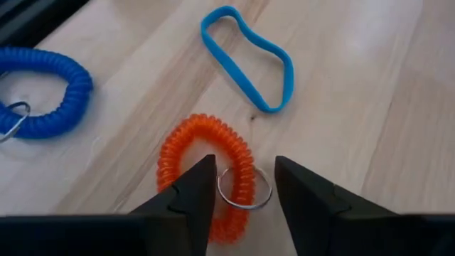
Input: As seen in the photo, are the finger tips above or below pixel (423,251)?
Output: above
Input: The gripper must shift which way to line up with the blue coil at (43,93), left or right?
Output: left
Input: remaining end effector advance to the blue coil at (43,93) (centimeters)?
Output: approx. 0.6 cm
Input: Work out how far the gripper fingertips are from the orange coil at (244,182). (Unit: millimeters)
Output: approx. 17 mm
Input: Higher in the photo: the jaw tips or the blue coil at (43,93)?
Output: the blue coil at (43,93)
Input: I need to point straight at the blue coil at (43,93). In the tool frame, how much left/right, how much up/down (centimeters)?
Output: left 9.4 cm, then up 3.4 cm
